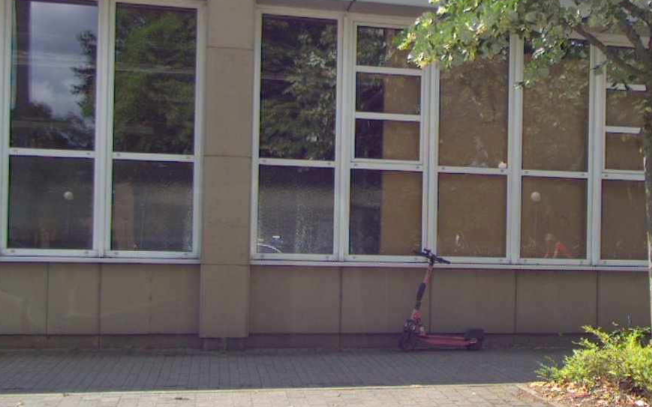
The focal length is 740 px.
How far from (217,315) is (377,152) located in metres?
2.88

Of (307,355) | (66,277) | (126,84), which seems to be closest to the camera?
(307,355)

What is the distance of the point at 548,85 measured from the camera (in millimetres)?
10118

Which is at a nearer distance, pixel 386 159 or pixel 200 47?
pixel 200 47

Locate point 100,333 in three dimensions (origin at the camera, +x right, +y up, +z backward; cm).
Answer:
(-268, -150, -892)

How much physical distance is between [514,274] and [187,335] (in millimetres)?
4281

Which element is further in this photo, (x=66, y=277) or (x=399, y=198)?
(x=399, y=198)

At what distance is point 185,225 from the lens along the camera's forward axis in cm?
921

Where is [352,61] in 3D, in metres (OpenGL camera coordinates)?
(0.35, 1.76, -9.57)

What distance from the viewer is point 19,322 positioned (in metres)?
8.73

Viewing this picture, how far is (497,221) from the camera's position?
9.91 m

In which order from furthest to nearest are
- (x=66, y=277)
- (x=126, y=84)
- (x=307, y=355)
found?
1. (x=126, y=84)
2. (x=66, y=277)
3. (x=307, y=355)

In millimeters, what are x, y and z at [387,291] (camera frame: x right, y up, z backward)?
(791, -1088, -9389)

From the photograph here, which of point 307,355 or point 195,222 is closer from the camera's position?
point 307,355

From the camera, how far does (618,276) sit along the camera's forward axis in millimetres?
9882

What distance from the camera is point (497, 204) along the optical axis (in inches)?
390

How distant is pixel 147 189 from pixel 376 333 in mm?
3339

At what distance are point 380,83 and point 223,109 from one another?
7.10 ft

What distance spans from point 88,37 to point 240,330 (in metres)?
3.81

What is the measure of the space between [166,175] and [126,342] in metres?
1.98

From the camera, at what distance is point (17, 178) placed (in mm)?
12798

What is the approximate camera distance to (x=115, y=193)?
9.19 meters

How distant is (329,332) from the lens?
9.33 m
